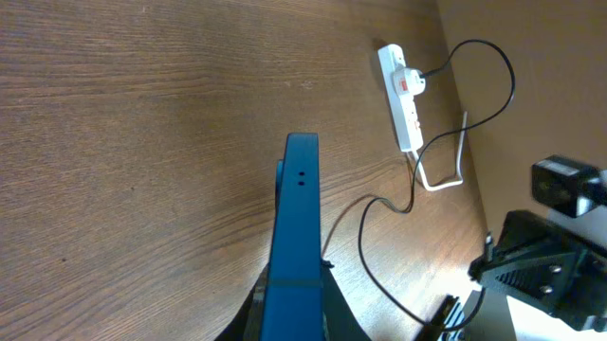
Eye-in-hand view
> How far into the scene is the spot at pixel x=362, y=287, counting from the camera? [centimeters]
About 46.9 cm
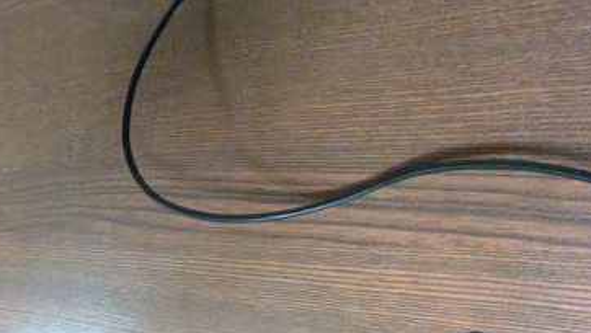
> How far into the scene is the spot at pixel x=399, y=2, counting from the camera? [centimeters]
About 27.9 cm
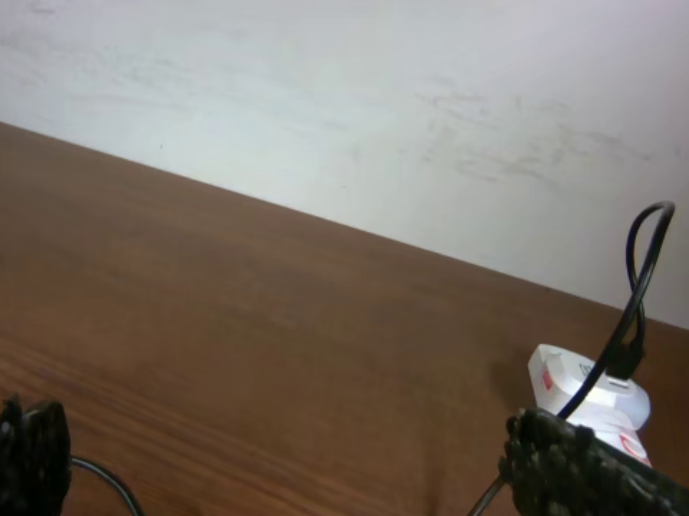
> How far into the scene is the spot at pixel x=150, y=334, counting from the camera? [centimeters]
About 35.5 cm
